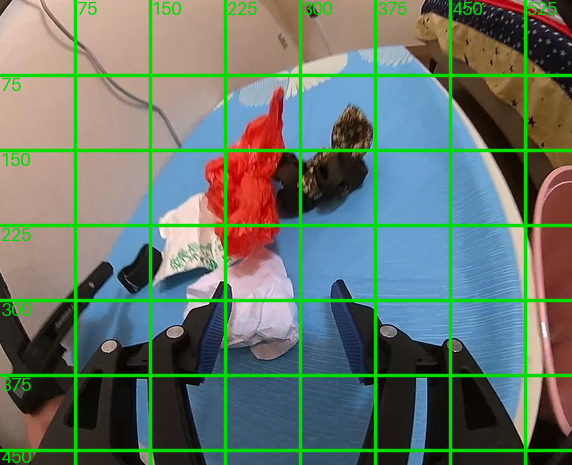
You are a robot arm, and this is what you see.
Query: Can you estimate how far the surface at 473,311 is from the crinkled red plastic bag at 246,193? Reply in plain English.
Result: Around 14.9 centimetres, point to point.
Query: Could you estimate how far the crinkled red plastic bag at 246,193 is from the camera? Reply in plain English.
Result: About 13.7 centimetres.
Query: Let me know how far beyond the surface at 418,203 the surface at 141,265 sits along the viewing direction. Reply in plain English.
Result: 7.0 centimetres.
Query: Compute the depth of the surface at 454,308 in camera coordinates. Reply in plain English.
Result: Looks like 10.0 centimetres.
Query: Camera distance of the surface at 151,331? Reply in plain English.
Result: Depth: 18.5 centimetres.
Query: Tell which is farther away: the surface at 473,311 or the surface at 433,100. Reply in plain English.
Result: It would be the surface at 433,100.
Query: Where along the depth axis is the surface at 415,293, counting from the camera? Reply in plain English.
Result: 11.7 centimetres.
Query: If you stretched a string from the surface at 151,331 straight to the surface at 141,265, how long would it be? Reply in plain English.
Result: Somewhere around 7.3 centimetres.
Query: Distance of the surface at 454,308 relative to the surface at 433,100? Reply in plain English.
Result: I get 21.3 centimetres.
